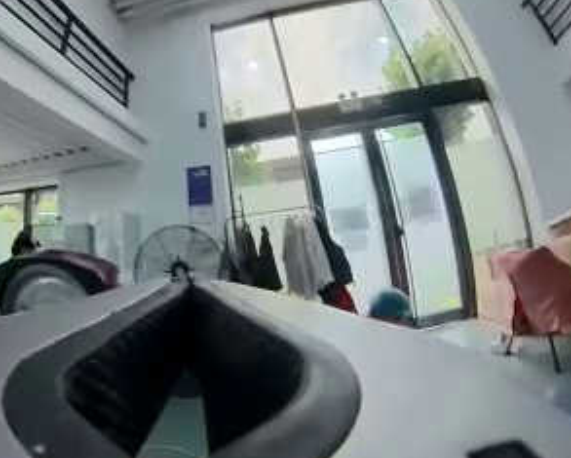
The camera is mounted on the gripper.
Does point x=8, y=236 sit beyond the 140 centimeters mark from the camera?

yep

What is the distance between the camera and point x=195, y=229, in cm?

around 319.9 centimeters

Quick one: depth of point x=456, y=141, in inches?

around 142.3 inches

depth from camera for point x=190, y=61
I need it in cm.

around 344.5 centimeters

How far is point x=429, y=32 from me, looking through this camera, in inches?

around 145.6 inches

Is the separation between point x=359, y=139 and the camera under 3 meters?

nope

